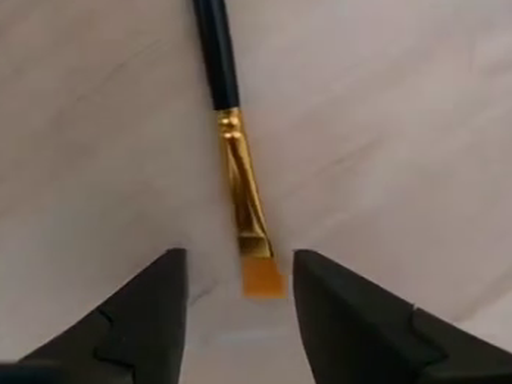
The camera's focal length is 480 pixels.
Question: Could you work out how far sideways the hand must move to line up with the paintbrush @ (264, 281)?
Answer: Right 0.6 cm

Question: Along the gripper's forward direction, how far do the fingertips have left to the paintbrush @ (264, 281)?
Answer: 0.5 cm

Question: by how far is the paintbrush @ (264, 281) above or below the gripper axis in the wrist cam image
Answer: Down 0.5 cm

